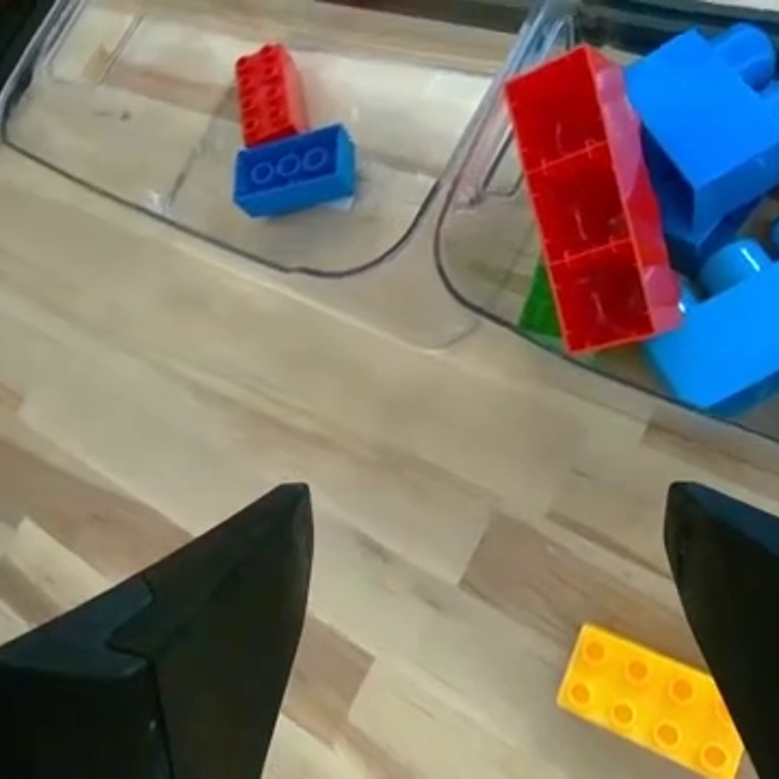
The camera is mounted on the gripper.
The estimated width of the small red brick at 267,91 is 3.6 cm.
The distance separating the small blue brick at 293,169 and the small red brick at 267,91 is roughly 6.1 cm.
Of the pair the small red brick at 267,91 and the yellow brick at 652,697, the one farther out is the small red brick.
The z-distance from the camera to the small blue brick at 293,169 is 37.5 cm.
